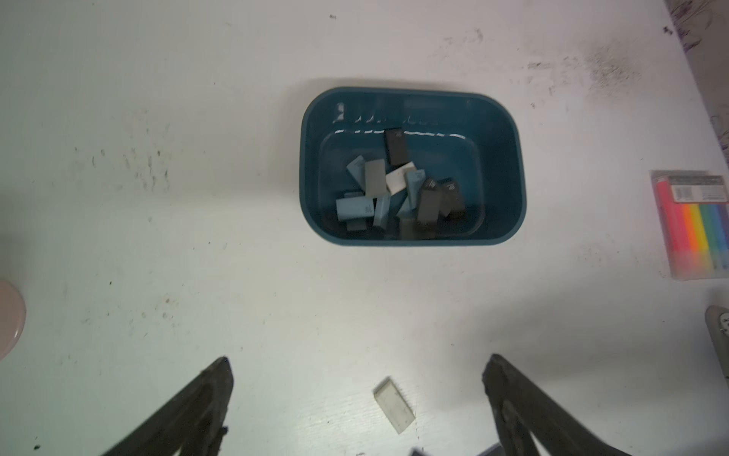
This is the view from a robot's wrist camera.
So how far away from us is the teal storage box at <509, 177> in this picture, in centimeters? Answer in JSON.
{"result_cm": 30.0}
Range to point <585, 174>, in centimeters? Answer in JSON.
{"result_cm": 36.4}
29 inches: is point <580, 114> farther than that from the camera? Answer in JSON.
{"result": false}
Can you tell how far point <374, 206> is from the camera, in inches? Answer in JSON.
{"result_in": 12.4}
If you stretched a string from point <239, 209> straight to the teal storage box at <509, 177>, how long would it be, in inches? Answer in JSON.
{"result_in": 12.8}
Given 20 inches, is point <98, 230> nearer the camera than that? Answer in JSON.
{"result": true}
